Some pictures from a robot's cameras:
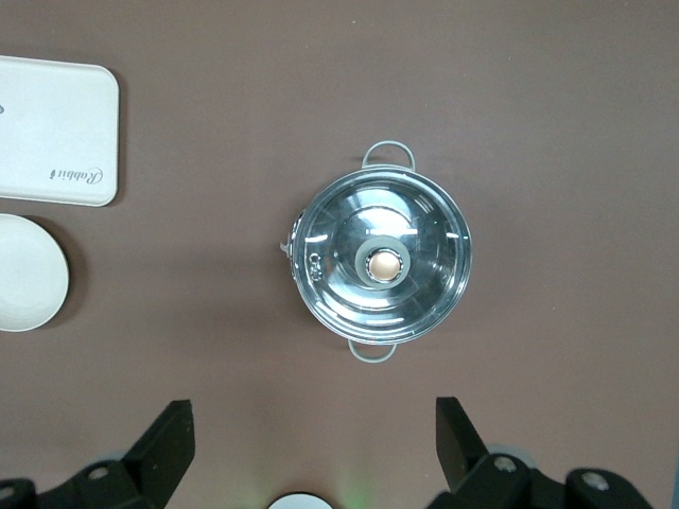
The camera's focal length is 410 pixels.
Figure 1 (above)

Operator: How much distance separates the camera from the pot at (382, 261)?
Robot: 0.51 meters
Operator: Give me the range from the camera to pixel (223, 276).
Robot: 0.69 meters
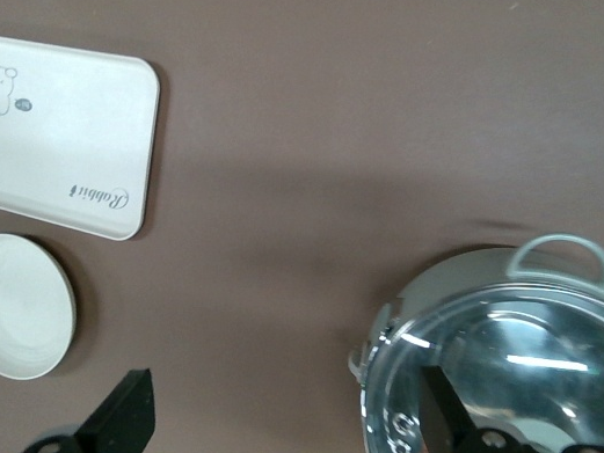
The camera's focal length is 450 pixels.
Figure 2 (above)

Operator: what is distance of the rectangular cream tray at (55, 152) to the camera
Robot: 0.57 meters
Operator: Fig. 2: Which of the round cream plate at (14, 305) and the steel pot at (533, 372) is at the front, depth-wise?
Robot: The steel pot
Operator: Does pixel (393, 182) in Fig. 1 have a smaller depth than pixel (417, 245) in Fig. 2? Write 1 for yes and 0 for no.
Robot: 0
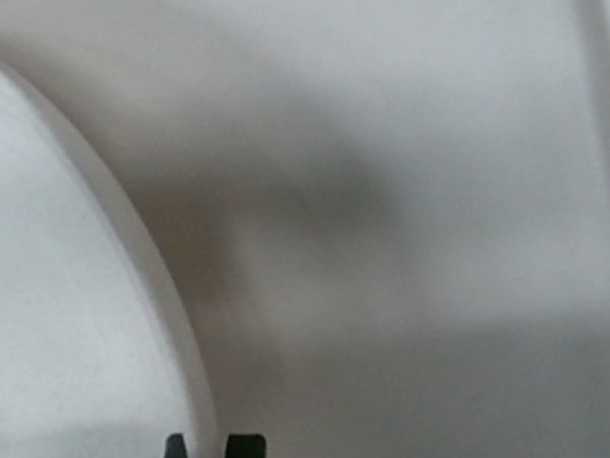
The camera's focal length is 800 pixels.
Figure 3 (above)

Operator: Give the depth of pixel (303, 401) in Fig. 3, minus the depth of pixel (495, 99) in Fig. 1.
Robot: -0.46 meters
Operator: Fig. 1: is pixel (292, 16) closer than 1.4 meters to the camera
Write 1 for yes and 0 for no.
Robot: 1
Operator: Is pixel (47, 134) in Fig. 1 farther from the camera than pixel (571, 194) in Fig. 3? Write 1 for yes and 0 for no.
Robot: 1
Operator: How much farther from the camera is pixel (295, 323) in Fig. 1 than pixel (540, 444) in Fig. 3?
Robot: 0.54 meters
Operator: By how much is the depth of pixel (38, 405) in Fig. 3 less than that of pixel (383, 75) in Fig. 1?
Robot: 0.45 meters
